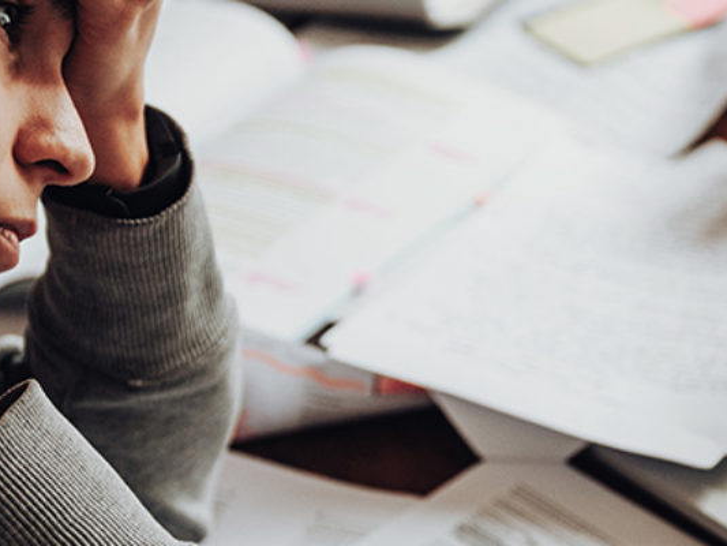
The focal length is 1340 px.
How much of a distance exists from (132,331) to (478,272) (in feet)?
0.73

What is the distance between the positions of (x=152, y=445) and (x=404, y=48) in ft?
1.57

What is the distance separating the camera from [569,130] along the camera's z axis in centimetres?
89

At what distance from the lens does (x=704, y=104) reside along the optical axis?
889 mm

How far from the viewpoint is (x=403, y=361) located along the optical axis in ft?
2.22

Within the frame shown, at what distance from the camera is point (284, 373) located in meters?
0.70

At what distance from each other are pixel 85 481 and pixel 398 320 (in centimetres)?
28

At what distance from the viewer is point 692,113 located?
0.88 m

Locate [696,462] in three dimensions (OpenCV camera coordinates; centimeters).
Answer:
(15, 8, 58)

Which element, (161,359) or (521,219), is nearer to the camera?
(161,359)

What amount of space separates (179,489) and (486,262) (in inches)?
8.9

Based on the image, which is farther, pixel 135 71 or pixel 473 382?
pixel 473 382

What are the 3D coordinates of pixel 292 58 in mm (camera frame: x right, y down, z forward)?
(-50, -155, 976)

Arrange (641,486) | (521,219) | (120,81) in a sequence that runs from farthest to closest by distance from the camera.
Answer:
(521,219)
(641,486)
(120,81)

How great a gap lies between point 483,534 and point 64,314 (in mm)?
210

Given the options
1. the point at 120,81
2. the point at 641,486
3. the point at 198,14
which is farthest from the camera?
the point at 198,14

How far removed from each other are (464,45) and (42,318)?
47cm

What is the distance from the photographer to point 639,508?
23.8 inches

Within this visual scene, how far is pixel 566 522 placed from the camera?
60cm

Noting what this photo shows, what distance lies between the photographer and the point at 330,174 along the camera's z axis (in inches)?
33.3

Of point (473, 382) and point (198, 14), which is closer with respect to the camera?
point (473, 382)

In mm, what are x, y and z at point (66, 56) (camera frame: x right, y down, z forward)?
(-100, -73, 466)

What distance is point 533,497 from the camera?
0.62 metres
